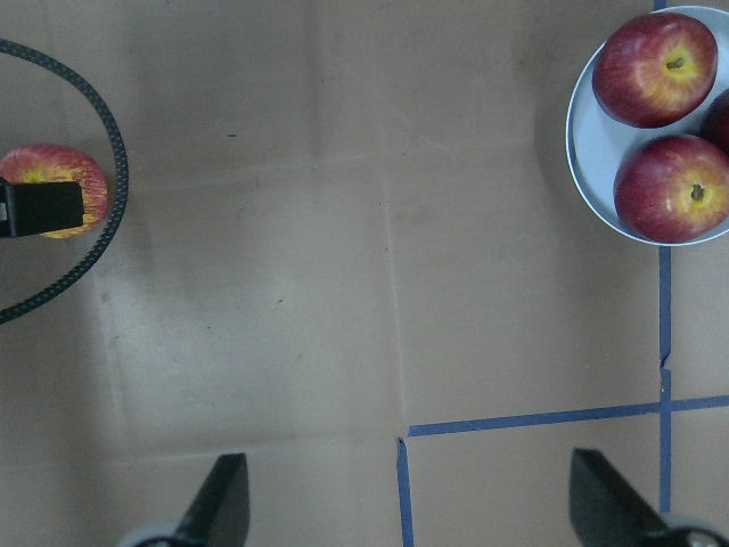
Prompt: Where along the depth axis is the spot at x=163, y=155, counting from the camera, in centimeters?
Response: The spot at x=163, y=155 appears at a camera distance of 43.0 cm.

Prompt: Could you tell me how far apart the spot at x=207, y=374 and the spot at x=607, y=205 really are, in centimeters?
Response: The spot at x=607, y=205 lies at a distance from the spot at x=207, y=374 of about 36.4 cm.

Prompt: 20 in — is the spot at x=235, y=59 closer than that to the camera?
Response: Yep

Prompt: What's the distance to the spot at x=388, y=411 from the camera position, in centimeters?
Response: Measured from the camera, the spot at x=388, y=411 is 46.8 cm away.

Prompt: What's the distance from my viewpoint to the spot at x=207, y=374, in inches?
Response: Looking through the camera, the spot at x=207, y=374 is about 18.1 in away.

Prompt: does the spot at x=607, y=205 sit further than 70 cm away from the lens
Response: Nope

